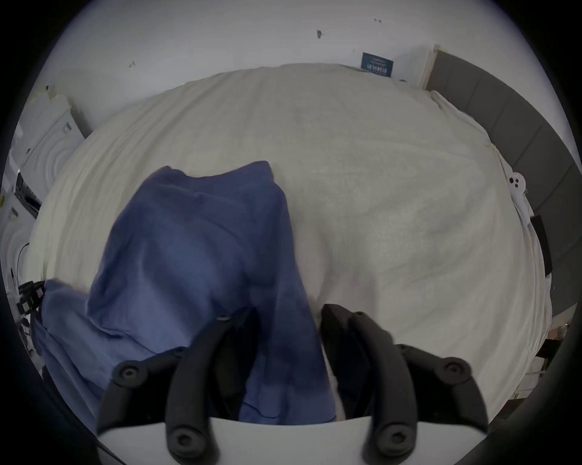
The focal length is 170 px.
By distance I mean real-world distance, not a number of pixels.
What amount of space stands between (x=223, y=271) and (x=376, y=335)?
103 mm

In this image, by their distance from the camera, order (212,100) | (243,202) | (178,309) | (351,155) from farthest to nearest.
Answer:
1. (212,100)
2. (351,155)
3. (243,202)
4. (178,309)

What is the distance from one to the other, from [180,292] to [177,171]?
0.422 ft

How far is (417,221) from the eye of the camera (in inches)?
5.18

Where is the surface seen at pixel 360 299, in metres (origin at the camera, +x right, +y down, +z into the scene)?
(0.046, 0.045, 0.104)

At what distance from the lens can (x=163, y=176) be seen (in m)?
0.151

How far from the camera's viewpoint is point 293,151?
0.166m

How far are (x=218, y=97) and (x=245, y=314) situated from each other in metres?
0.396

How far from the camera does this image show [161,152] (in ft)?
0.579

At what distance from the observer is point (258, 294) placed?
0.385 ft

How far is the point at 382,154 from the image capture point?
0.171 m

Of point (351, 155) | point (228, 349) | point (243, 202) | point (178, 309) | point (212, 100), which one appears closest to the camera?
point (228, 349)

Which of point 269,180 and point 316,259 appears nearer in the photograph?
point 316,259

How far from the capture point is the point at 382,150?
174mm

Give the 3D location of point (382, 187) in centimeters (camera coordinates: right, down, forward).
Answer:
(8.8, -4.4, 14.7)

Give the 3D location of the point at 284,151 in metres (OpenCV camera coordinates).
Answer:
(-0.007, -0.084, 0.166)

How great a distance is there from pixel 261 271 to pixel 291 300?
30 mm

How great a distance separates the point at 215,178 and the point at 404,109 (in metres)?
0.405

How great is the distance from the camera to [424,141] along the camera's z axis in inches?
7.77

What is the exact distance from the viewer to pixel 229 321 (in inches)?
3.24

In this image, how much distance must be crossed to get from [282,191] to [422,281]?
0.447 ft

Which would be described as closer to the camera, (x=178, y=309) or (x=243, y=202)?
(x=178, y=309)

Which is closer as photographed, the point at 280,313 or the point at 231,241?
the point at 280,313
